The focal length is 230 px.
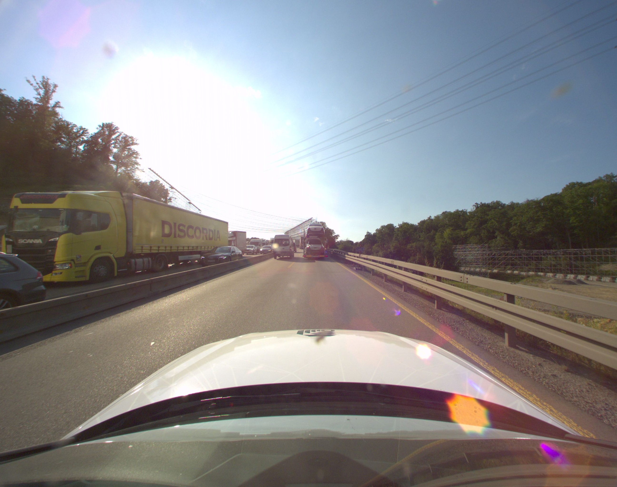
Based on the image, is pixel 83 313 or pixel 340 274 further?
pixel 340 274

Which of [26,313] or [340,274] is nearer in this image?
[26,313]

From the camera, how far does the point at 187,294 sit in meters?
7.29

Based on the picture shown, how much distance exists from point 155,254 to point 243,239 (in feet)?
61.7

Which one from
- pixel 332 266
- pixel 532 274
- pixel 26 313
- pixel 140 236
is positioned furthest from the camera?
pixel 532 274

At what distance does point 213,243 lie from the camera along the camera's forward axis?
2073 centimetres

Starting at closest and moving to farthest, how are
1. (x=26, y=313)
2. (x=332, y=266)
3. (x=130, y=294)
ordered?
(x=26, y=313), (x=130, y=294), (x=332, y=266)

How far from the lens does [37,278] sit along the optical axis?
5.04m

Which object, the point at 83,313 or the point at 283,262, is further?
the point at 283,262

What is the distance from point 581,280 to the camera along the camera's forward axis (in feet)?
199

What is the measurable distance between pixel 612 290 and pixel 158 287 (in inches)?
2952

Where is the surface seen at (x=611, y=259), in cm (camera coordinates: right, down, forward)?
(10099, 577, 7813)

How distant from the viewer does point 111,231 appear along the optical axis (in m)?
10.1

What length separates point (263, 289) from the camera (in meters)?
7.79

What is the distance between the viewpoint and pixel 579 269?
77507mm

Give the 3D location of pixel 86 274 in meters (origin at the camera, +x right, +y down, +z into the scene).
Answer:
(-8.78, 1.24, 8.95)

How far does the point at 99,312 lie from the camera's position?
17.4 feet

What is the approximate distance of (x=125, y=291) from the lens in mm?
6118

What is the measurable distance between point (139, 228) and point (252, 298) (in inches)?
358

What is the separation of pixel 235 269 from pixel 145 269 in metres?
4.62

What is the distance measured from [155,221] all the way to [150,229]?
59 cm

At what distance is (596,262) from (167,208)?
12467cm

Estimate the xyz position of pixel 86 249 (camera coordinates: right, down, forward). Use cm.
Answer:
(-882, 27, 900)
